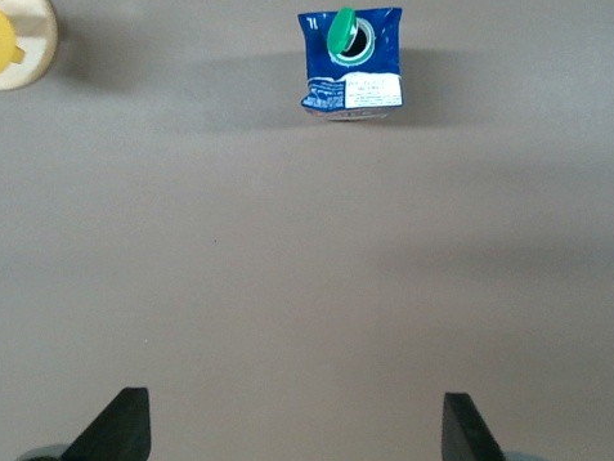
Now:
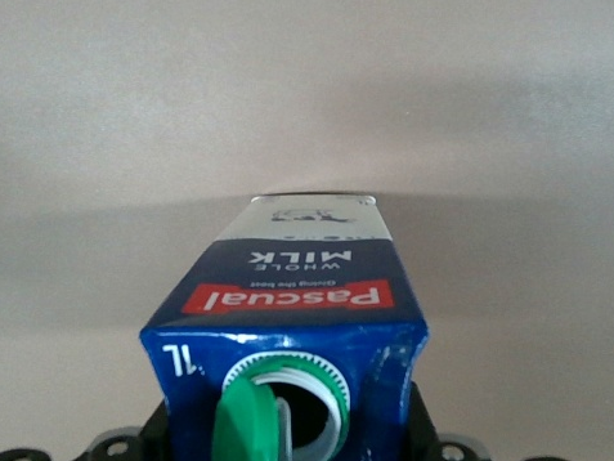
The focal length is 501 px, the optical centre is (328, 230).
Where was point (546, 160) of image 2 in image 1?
[500, 24]
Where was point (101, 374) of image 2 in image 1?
[231, 158]
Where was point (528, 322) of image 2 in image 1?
[492, 129]
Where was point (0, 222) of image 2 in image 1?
[182, 60]
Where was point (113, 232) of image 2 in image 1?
[246, 67]
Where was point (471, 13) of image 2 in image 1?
out of view
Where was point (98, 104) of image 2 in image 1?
out of view
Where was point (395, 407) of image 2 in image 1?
moved
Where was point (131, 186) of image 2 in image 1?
[259, 38]
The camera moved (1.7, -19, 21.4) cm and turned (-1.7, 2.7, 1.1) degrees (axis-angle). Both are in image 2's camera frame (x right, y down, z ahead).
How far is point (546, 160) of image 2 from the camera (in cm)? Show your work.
In image 1: (500, 24)
Lens distortion: small
Corrected for the turn = (500, 24) rotated by (1.7, -2.7, -1.1) degrees = (472, 7)
Parallax in y = 7 − 160 = -153 px
Pixels from centre = 7 − 230 = -223 px
Depth = (focal length × move down − pixels from centre × move ahead) ÷ parallax = (501 × (-19) − (-223) × 21.4) ÷ (-153) = (-9519 − (-4772.2)) ÷ (-153) = -4746.8 ÷ (-153) = 31.0 cm
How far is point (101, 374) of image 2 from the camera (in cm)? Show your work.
In image 1: (231, 158)
Lens distortion: small
Corrected for the turn = (231, 158) rotated by (1.7, -2.7, -1.1) degrees = (204, 144)
Parallax in y = 144 − 374 = -230 px
Pixels from centre = 144 − 230 = -86 px
Depth = (focal length × move down − pixels from centre × move ahead) ÷ parallax = (501 × (-19) − (-86) × 21.4) ÷ (-230) = (-9519 − (-1840.4)) ÷ (-230) = -7678.6 ÷ (-230) = 33.4 cm
